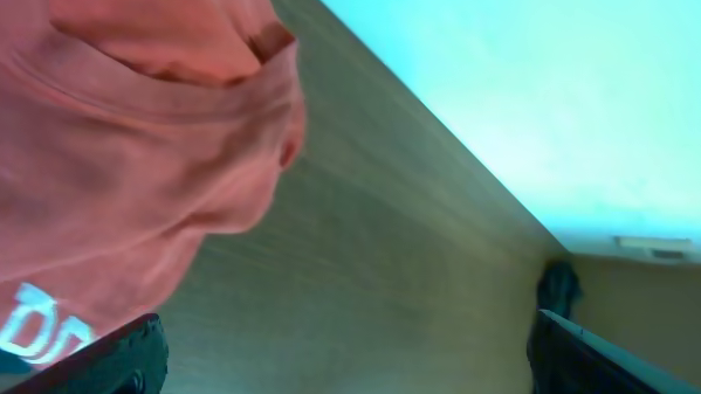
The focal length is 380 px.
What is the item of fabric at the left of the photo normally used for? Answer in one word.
Wearing

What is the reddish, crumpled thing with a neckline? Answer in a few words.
A T-shirt

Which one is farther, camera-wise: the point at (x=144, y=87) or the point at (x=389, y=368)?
The point at (x=389, y=368)

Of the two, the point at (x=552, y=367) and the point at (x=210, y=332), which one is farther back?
The point at (x=210, y=332)

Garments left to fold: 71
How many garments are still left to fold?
There are 71 garments left to fold.

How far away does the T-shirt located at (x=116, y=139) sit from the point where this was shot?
15.6 cm

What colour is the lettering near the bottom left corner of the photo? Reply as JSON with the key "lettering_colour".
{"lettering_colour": "white"}

